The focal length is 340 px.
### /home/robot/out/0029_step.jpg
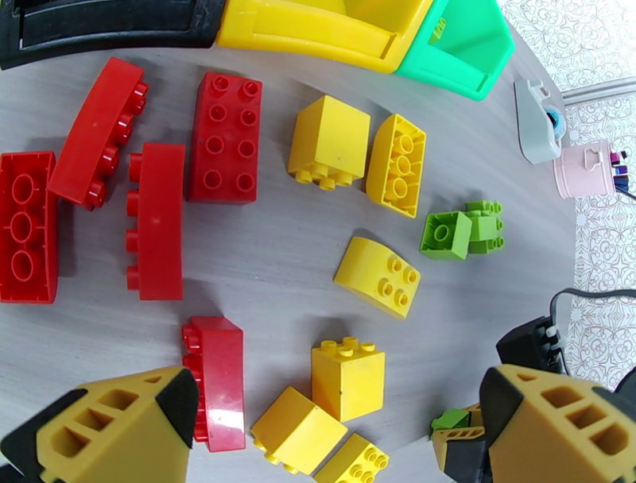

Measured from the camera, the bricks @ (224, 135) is 151mm away.
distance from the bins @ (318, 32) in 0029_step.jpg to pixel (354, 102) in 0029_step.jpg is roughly 72mm
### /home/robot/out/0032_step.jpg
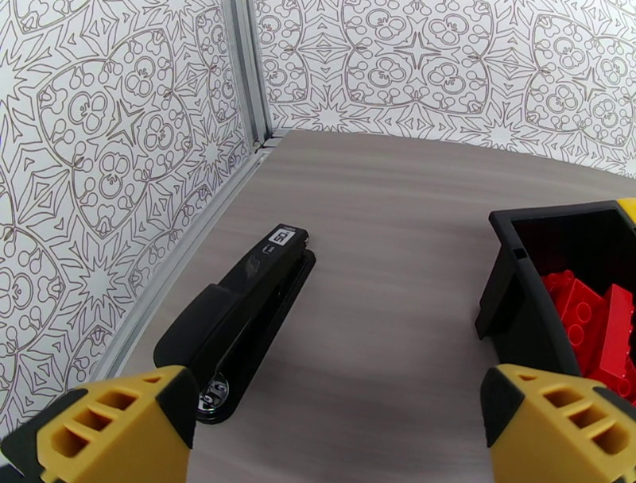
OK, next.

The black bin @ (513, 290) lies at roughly 160mm from the camera.
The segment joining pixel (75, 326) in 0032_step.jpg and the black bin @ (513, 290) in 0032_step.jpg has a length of 341mm.
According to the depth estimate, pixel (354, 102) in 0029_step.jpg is 222mm from the camera.
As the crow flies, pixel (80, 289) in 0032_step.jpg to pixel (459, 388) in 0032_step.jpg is 314mm.
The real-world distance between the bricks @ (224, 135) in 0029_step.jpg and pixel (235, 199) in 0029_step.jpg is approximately 32mm.
